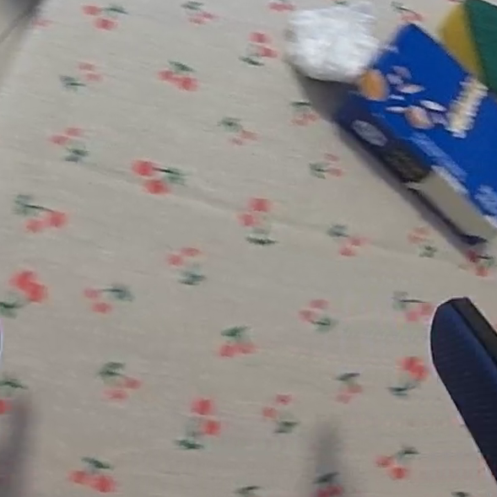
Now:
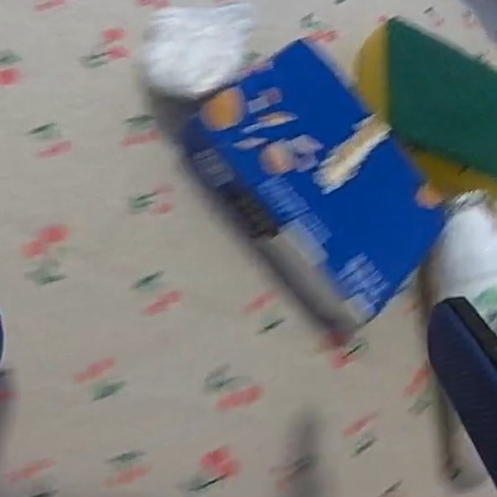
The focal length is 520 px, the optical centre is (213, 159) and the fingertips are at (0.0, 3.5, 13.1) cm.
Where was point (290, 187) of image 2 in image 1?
[431, 140]
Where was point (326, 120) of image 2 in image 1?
[441, 85]
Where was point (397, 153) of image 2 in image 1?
[495, 103]
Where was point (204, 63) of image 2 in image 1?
[349, 52]
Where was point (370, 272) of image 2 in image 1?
[493, 199]
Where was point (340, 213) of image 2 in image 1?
[467, 155]
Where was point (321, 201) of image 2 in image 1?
[453, 147]
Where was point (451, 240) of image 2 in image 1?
out of view
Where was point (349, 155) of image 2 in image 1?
[461, 110]
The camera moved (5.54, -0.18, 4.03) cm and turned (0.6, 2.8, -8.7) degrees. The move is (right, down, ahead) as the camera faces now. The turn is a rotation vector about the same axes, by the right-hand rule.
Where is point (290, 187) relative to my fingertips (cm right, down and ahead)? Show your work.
In image 1: (431, 140)
Lens distortion: too large to triangulate
Depth by eye ≈ 16.5 cm
Right of the camera = (x - centre x) · depth / focal length = (290 - 213) · 16.5 / 520 = 2.4 cm
Down from the camera = (y - centre y) · depth / focal length = (187 - 159) · 16.5 / 520 = 0.9 cm
Offset = (right, down, depth) - fingertips = (2.4, 0.9, 16.5) - (0.0, 3.5, 13.1) = (2.4, -2.6, 3.4) cm
Would closing now pinch that exact spot? no
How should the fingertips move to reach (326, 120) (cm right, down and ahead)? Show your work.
In image 1: (441, 85)
Lens distortion: too large to triangulate
Depth by eye ≈ 17.7 cm
Right of the camera = (x - centre x) · depth / focal length = (326 - 213) · 17.7 / 520 = 3.8 cm
Down from the camera = (y - centre y) · depth / focal length = (120 - 159) · 17.7 / 520 = -1.3 cm
Offset = (right, down, depth) - fingertips = (3.8, -1.3, 17.7) - (0.0, 3.5, 13.1) = (3.8, -4.8, 4.6) cm
Would closing now pinch that exact spot? no
